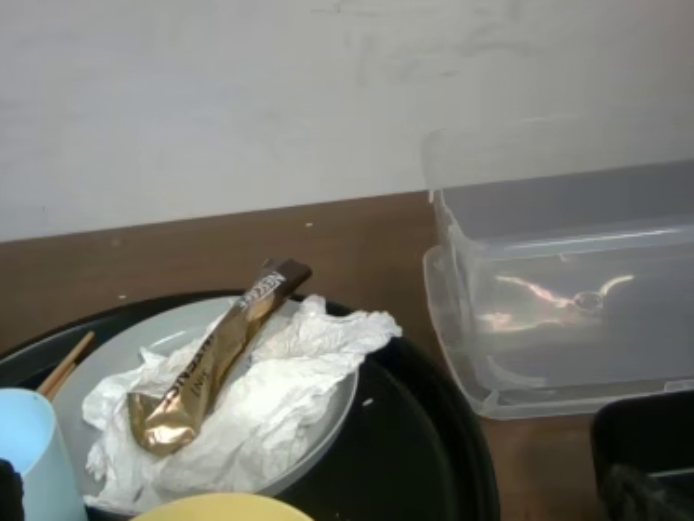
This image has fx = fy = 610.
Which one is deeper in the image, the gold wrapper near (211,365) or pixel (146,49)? Pixel (146,49) is the more distant one.
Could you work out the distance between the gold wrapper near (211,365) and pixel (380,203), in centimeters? It's about 31.5 cm.
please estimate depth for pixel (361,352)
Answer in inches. 13.8 in.
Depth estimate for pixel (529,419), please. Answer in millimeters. Looks like 331 mm.
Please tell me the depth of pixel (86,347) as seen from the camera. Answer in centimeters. Around 42.0 cm.
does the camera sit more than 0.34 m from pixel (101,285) yes
